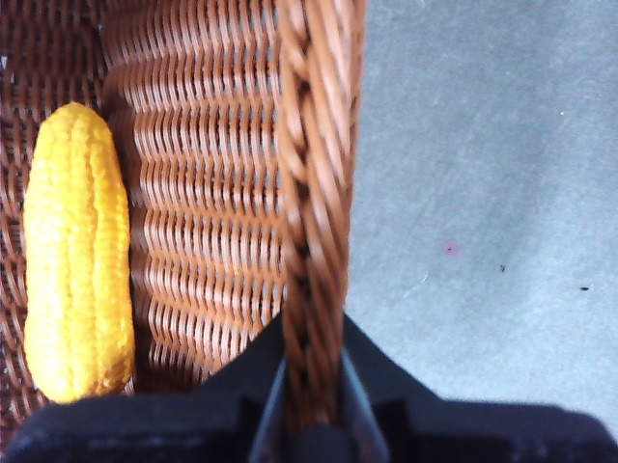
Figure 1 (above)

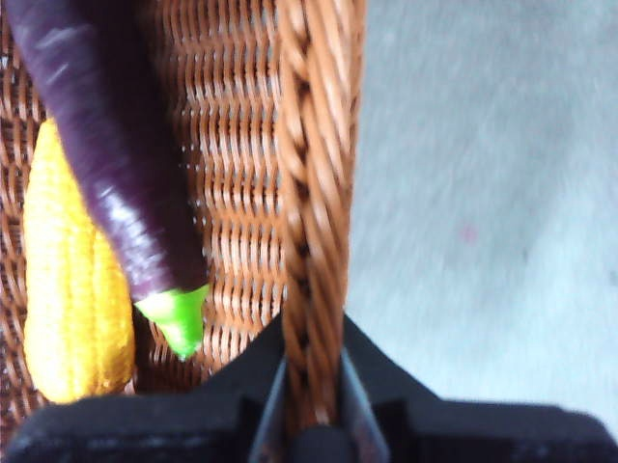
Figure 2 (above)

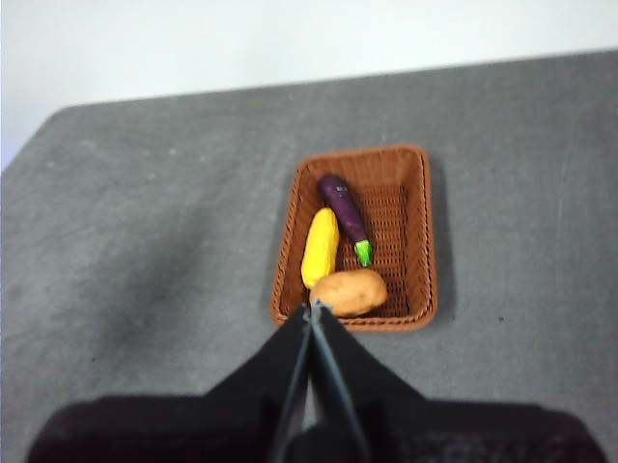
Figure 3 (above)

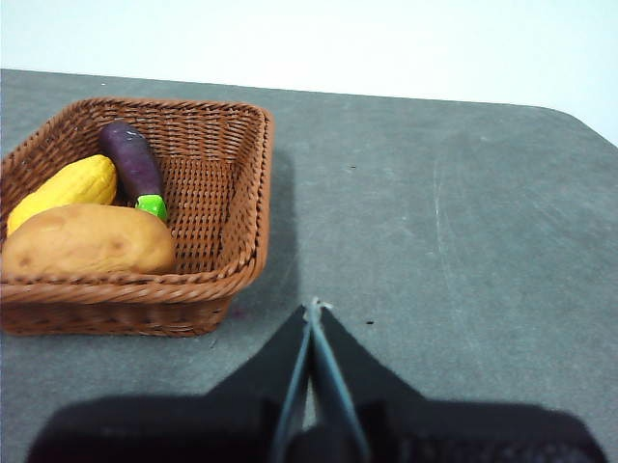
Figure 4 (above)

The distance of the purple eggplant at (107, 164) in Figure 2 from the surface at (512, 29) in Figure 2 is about 0.25 metres.
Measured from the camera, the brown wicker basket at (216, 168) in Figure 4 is 0.44 metres away.
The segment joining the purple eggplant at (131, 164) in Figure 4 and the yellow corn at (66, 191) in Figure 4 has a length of 0.07 metres.
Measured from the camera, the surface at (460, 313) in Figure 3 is 0.53 metres away.
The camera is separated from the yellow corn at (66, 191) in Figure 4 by 0.30 metres.
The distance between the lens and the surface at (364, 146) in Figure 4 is 0.54 metres.
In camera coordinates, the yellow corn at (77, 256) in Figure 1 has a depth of 0.18 metres.
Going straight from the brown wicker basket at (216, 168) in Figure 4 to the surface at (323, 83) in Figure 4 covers 0.34 metres.
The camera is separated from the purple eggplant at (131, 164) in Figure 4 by 0.35 metres.
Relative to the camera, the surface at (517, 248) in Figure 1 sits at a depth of 0.31 metres.
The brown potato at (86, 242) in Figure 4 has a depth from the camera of 0.24 metres.
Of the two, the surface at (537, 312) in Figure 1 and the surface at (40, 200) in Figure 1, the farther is the surface at (537, 312) in Figure 1.
